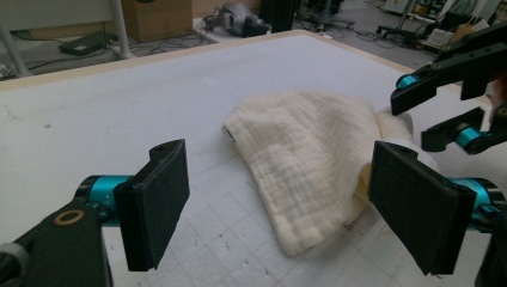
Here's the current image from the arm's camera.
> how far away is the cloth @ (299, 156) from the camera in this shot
8.5 inches
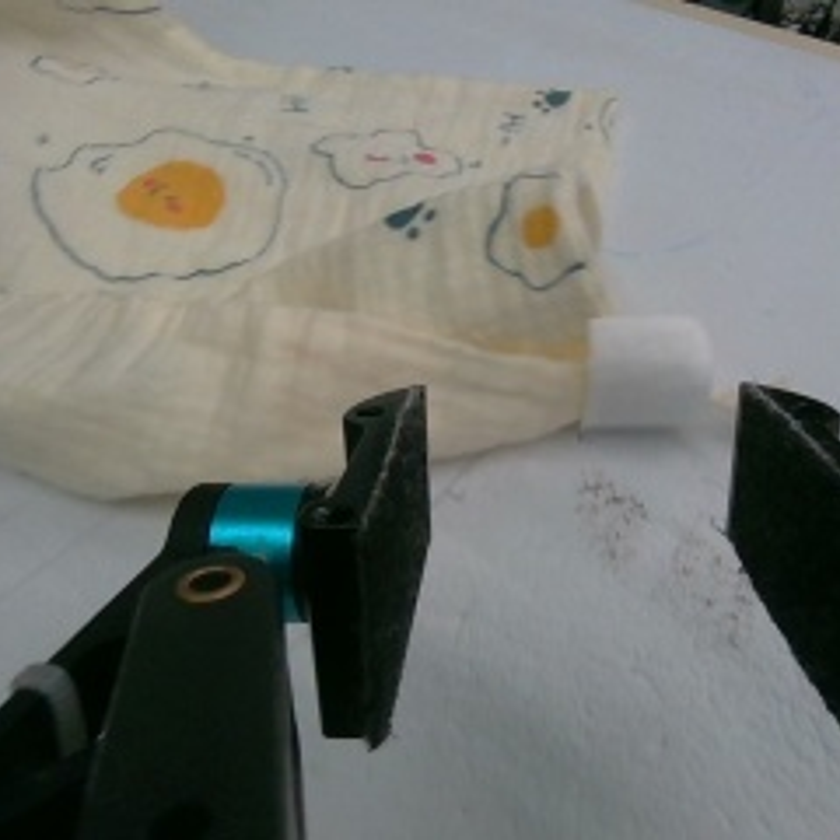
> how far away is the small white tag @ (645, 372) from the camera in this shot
7.4 inches
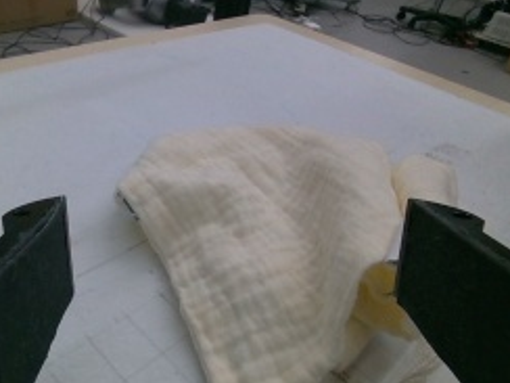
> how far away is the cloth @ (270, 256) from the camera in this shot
8.0 inches
